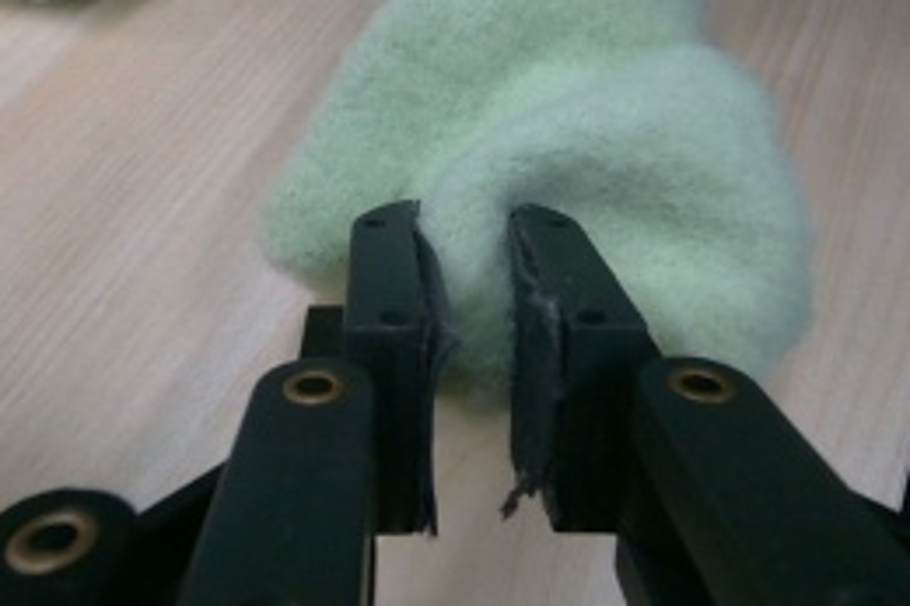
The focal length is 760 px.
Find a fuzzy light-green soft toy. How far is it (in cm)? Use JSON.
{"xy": [537, 85], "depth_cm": 10.8}
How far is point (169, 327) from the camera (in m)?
0.14
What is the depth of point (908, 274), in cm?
14.7
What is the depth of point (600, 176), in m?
0.09
